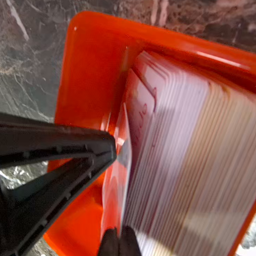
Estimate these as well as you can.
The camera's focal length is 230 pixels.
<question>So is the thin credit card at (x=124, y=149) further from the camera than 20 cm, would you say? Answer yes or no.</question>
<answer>no</answer>
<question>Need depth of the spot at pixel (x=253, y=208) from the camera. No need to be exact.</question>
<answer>8 cm</answer>
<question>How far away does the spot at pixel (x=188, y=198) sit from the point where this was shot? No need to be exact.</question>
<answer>9 cm</answer>
